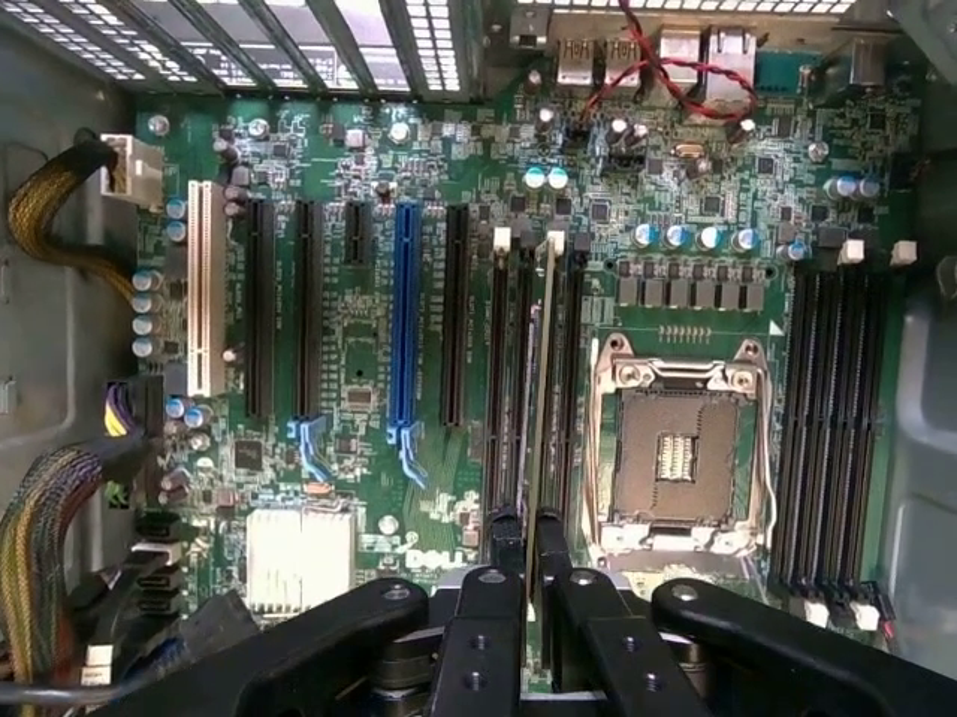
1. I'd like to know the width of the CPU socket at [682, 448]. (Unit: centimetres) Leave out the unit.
7.6
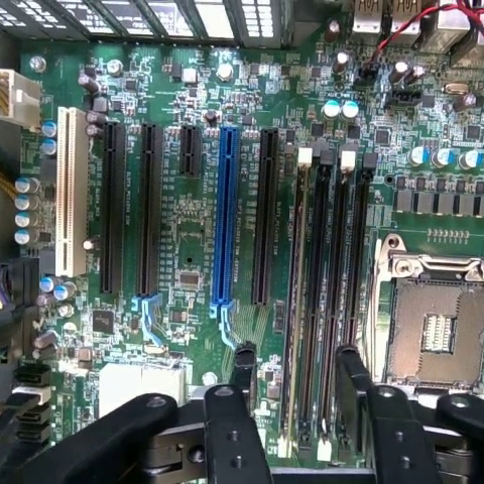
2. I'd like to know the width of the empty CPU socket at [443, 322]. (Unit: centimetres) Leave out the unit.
4.7
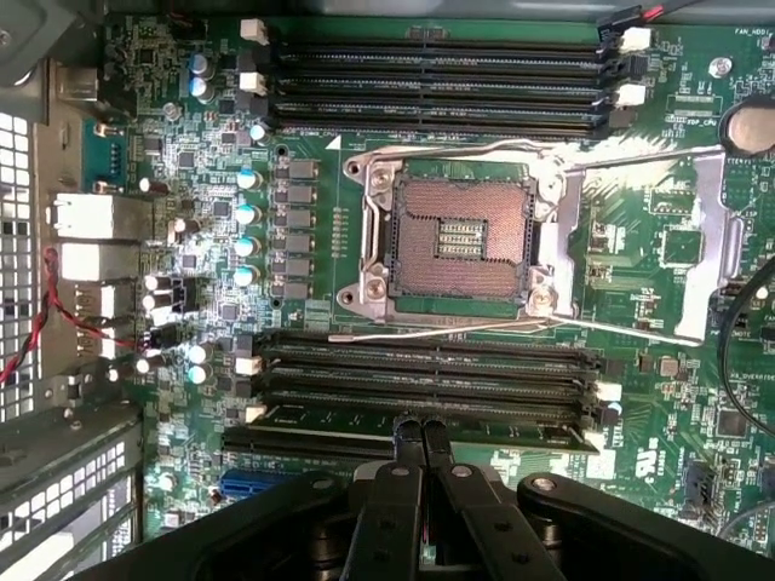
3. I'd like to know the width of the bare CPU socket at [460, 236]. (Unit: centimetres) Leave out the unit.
5.7
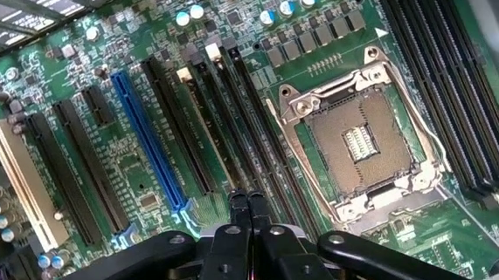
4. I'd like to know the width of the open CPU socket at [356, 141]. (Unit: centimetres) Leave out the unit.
7.6
